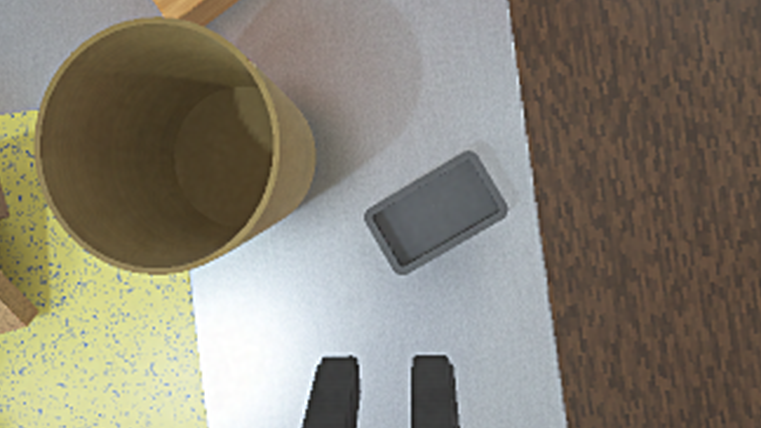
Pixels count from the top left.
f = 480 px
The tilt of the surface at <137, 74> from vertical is 6°.
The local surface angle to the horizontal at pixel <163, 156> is 82°.
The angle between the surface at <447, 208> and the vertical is 90°.
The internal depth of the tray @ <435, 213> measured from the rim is 1.0 cm.
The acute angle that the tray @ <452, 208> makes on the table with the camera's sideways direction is 31°.
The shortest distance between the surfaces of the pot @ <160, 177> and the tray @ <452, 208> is 4.5 cm.
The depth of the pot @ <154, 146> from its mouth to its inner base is 10.9 cm.
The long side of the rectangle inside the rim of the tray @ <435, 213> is 8.0 cm.
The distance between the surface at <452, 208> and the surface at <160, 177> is 21.0 cm.
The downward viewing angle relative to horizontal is 82°.
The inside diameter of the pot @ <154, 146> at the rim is 12.6 cm.
